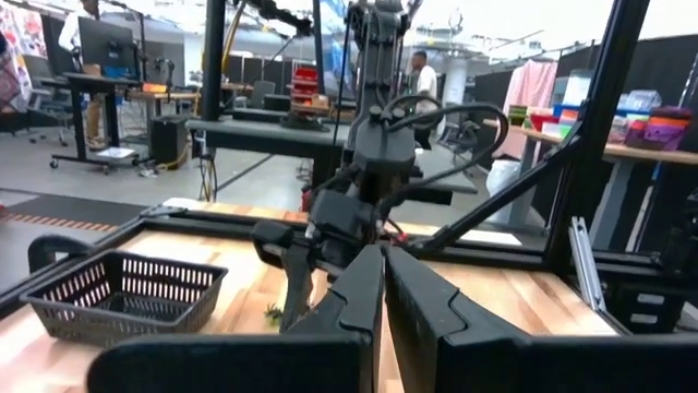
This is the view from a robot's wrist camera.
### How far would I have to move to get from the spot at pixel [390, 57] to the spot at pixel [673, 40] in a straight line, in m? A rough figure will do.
Straight line: 3.1 meters.

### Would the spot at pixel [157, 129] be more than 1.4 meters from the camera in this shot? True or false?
true

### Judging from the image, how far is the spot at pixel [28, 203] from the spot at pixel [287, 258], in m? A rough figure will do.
I get 3.3 meters.

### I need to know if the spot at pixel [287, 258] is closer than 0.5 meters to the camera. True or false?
true

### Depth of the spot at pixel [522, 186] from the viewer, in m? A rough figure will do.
Somewhere near 0.6 meters.

